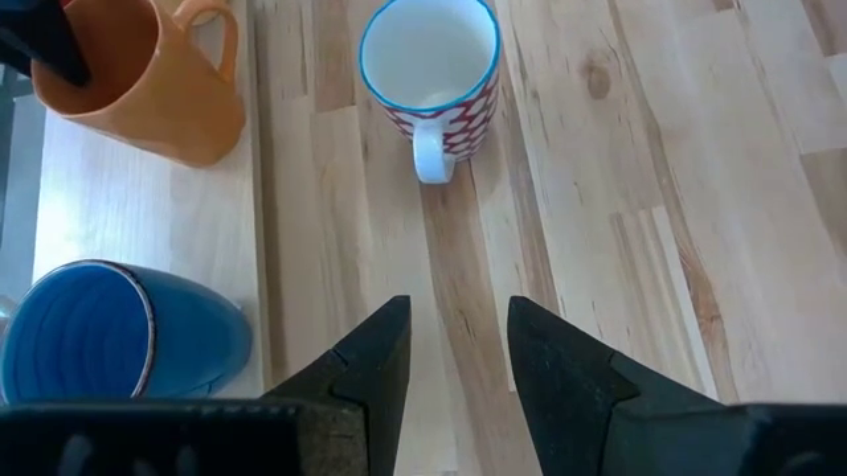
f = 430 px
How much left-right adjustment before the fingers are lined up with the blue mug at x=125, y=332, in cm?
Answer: 19.3 cm left
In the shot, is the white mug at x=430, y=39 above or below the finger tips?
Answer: above
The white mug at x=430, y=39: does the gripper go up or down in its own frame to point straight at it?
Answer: up
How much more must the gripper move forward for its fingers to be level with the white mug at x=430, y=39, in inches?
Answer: 8.2 in
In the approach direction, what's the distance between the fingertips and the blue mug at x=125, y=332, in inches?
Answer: 4.9 in
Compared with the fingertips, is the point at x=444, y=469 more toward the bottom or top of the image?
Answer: bottom
